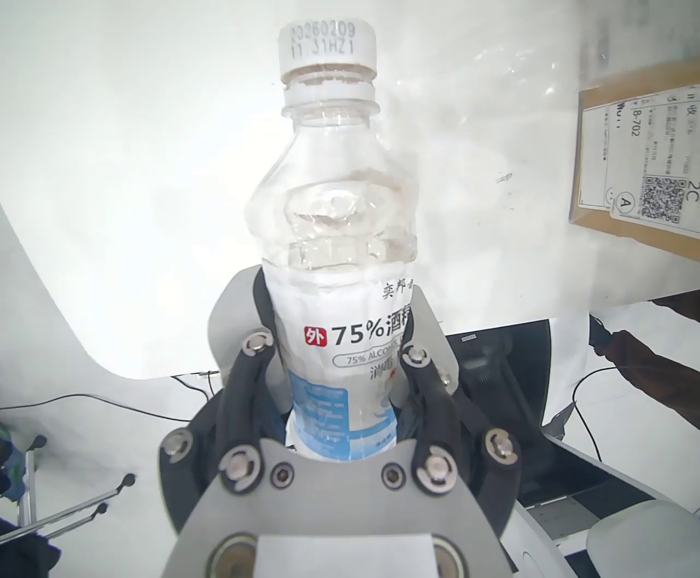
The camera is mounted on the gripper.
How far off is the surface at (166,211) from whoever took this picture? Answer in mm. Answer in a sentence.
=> Seen from the camera, the surface at (166,211) lies at a depth of 211 mm.
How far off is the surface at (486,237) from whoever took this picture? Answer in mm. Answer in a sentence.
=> Seen from the camera, the surface at (486,237) lies at a depth of 230 mm.
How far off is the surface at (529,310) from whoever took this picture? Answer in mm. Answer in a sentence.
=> Seen from the camera, the surface at (529,310) lies at a depth of 264 mm.
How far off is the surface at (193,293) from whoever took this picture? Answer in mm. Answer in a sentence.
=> Seen from the camera, the surface at (193,293) lies at a depth of 243 mm.
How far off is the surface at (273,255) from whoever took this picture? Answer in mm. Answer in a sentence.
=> Seen from the camera, the surface at (273,255) lies at a depth of 85 mm.
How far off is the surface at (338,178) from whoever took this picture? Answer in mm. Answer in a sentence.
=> Seen from the camera, the surface at (338,178) lies at a depth of 78 mm.
